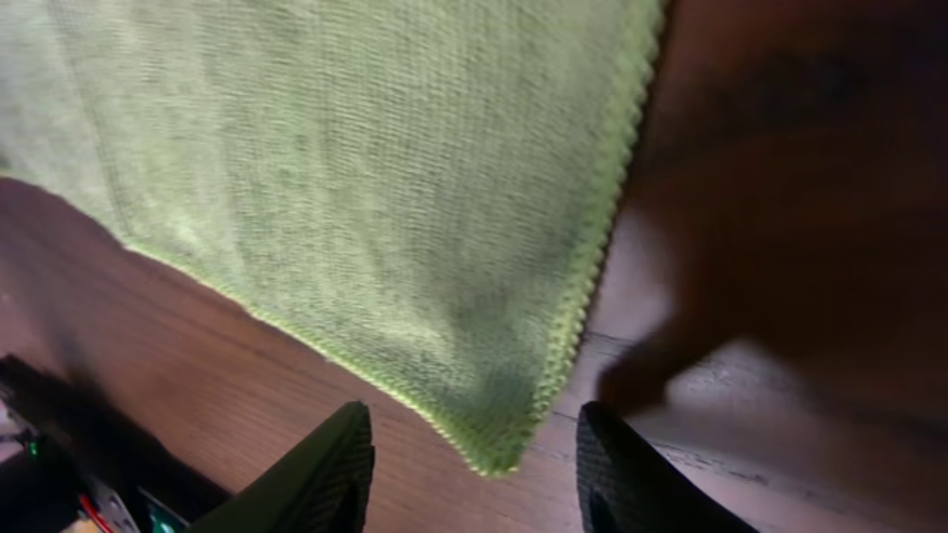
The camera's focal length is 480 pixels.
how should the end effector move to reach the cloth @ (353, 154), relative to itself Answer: left 1 inch, up 2 inches, forward 1 inch
